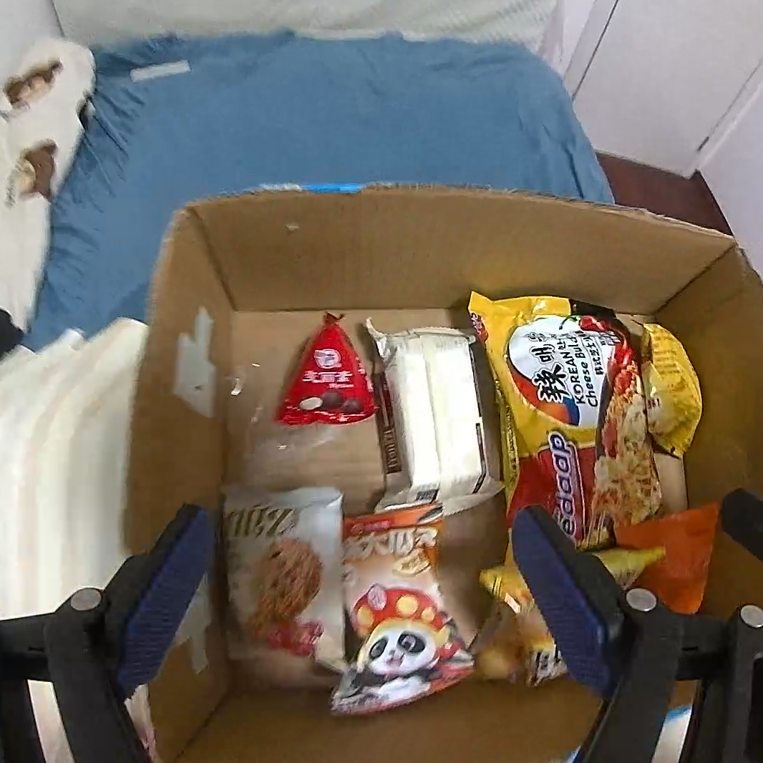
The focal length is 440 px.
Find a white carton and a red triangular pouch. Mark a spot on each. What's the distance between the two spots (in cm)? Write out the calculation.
White carton: pixel (436, 418), depth ≈ 23.4 cm
Red triangular pouch: pixel (327, 378), depth ≈ 24.1 cm
Difference across the image ≈ 6.3 cm
Depth difference = 24.1 − 23.4 = 0.7 cm
Distance = √(difference across the image² + depth difference²) = √(6.3² + 0.7²) = 6.3 cm
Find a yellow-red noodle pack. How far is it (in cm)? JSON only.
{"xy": [572, 404], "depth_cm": 22.8}
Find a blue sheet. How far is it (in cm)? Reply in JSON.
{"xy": [329, 117], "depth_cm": 81.6}
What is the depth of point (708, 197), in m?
1.453
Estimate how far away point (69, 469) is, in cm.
23.3
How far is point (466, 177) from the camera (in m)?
0.786
